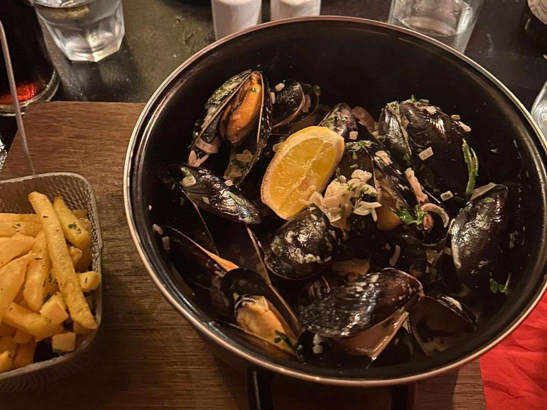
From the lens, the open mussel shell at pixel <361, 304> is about 0.323 m away.
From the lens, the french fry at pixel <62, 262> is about 0.359 m away.
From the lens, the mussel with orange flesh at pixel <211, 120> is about 0.383 m away.
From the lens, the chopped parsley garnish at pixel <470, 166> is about 0.376 m away.
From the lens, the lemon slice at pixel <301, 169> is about 0.374 m away.
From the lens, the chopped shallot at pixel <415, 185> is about 0.372 m away.
